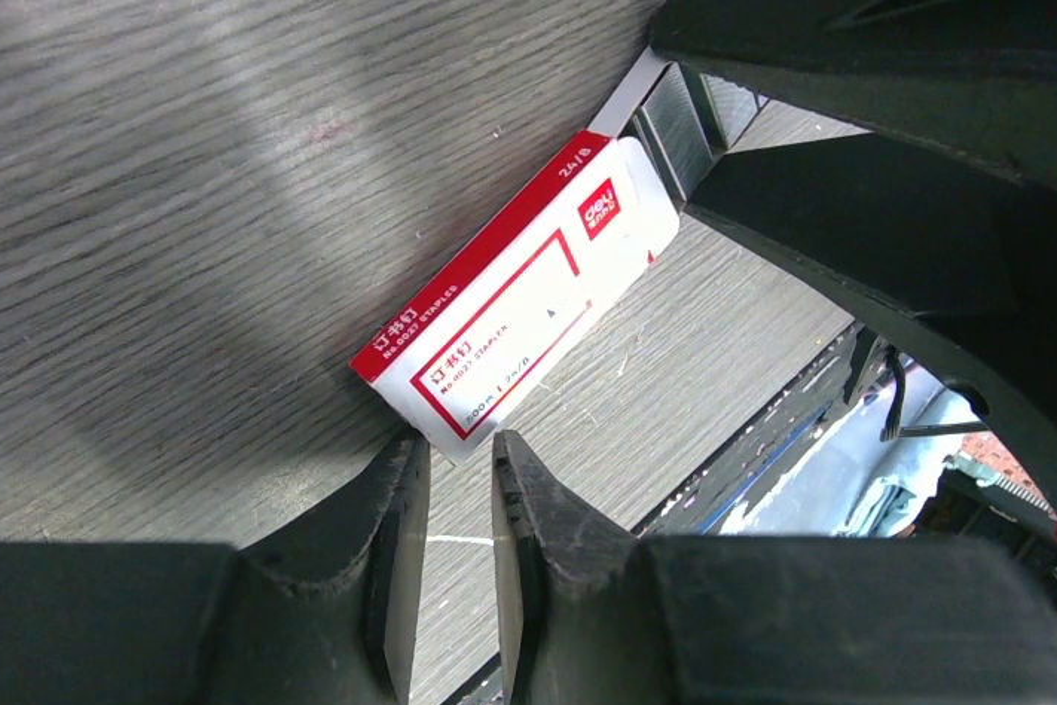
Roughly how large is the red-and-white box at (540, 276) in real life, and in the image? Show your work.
Real size ≈ 7.4 cm
Edges: (403, 414), (650, 167)
Size in the image = √((650 − 403)² + (414 − 167)²) = 349 px
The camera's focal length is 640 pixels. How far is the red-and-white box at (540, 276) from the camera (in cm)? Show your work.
Depth = focal length × real size ÷ size in the image = 640 × 7.4 ÷ 349 = 13.6 cm
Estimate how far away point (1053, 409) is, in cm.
10.6
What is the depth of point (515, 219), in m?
0.13
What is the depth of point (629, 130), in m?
0.14
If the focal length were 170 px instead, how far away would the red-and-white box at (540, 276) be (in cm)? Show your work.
Depth = focal length × real size ÷ size in the image = 170 × 7.4 ÷ 349 = 3.6 cm
